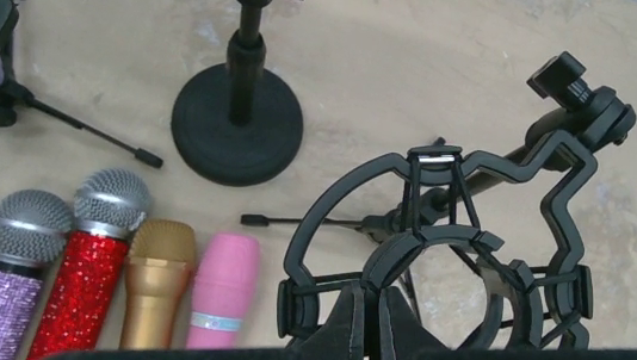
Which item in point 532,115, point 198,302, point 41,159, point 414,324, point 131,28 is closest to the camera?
point 414,324

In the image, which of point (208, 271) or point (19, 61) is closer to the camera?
point (208, 271)

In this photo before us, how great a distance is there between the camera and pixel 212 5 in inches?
19.06

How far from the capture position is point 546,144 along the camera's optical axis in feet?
0.545

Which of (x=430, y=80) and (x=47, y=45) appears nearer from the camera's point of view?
(x=47, y=45)

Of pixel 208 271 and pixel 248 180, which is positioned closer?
pixel 208 271

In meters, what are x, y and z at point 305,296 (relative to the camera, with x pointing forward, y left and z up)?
(0.164, 0.003, -0.036)

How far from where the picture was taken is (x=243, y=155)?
43.8 centimetres

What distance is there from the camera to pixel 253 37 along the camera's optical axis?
0.306m

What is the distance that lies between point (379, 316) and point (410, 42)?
0.437 metres

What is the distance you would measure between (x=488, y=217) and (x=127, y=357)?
1.554ft

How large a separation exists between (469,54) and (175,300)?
0.359m

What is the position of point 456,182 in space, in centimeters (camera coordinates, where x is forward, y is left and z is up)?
(16.3, -4.5, -0.1)

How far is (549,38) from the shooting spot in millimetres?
537

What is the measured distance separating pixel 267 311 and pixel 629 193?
1.260 feet

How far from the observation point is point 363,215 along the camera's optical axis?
457mm

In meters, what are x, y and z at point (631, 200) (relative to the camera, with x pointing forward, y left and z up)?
(0.505, -0.327, -0.022)

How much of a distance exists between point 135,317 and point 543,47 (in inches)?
18.40

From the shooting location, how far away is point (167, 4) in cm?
47.8

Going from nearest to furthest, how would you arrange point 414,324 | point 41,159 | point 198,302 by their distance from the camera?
point 414,324, point 198,302, point 41,159

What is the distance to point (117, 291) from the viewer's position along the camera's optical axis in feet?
1.342

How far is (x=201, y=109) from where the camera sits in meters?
0.442

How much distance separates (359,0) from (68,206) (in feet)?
1.041
